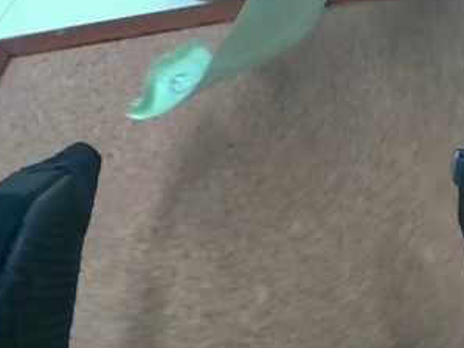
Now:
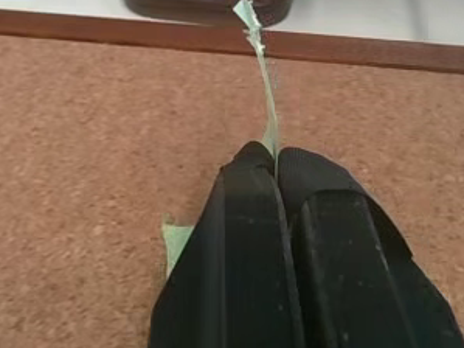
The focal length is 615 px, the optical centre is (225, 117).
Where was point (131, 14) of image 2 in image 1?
[199, 0]
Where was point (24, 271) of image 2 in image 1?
[176, 215]
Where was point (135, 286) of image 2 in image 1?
[272, 206]
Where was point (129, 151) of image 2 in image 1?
[235, 107]
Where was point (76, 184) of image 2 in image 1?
[198, 142]
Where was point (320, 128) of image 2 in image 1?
[396, 50]
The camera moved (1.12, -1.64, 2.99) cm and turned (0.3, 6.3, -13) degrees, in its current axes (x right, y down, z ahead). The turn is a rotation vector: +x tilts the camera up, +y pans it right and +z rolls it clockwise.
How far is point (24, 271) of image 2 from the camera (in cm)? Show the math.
Same point in image 1: (176, 215)
Lens distortion: small
Corrected for the turn = (176, 215) rotated by (-0.3, -6.3, 13) degrees = (86, 198)
Parallax in y = 198 - 271 = -73 px
Pixels from centre = 198 - 117 = 81 px
Depth = (focal length * move down - pixels from centre * move ahead) / parallax = (615 * (-1.64) - 81 * 2.99) / (-73) = (-1008.6 - 242.19) / (-73) = -1250.79 / (-73) = 17.1 cm
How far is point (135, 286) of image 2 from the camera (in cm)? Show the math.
Same point in image 1: (272, 206)
Lens distortion: small
Corrected for the turn = (272, 206) rotated by (-0.3, -6.3, 13) degrees = (183, 210)
Parallax in y = 210 - 286 = -76 px
Pixels from centre = 210 - 117 = 93 px
Depth = (focal length * move down - pixels from centre * move ahead) / parallax = (615 * (-1.64) - 93 * 2.99) / (-76) = (-1008.6 - 278.07) / (-76) = -1286.67 / (-76) = 16.9 cm
